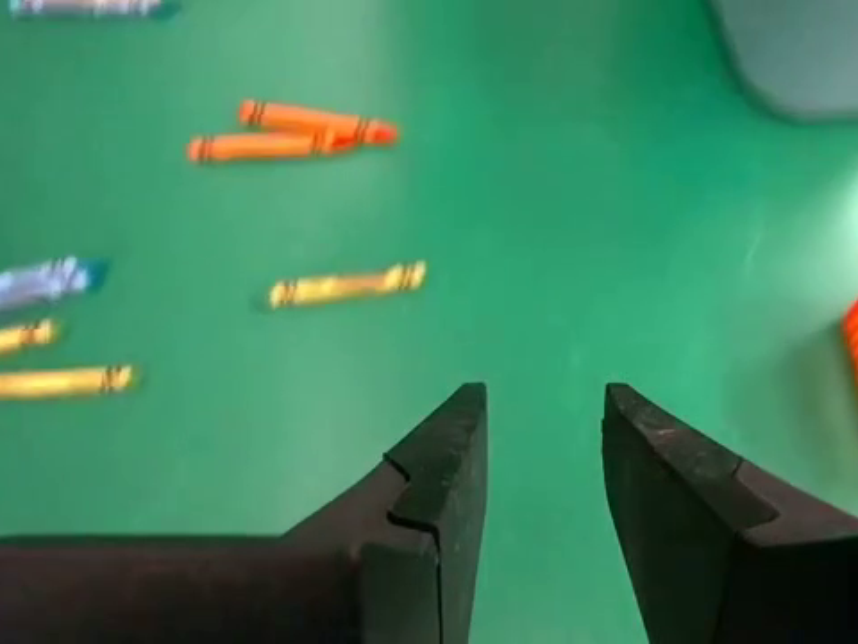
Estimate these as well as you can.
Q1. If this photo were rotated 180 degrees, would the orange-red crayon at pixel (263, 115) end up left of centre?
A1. No.

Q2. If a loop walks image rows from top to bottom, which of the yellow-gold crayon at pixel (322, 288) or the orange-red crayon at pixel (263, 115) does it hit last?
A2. The yellow-gold crayon.

